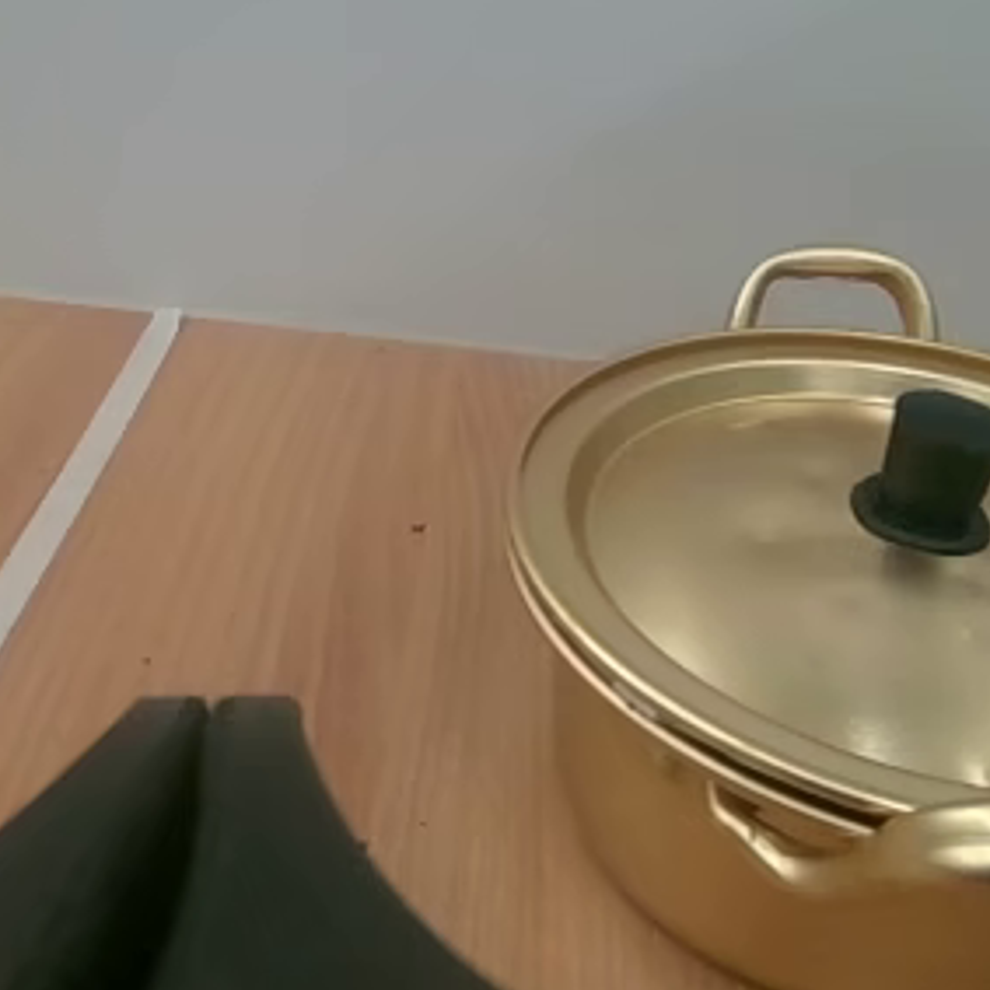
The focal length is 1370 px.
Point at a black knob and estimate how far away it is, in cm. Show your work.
Pixel: (932, 470)
Edges: (910, 546), (960, 397)
Apparent size = sqrt((960 - 910)^2 + (546 - 397)^2) = 157 px
Physical size ≈ 3.1 cm
Depth = focal length * physical size / apparent size = 1370 * 3.1 / 157 = 27.1 cm
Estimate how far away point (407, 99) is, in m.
0.456
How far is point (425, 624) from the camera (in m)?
0.363
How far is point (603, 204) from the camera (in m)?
0.465
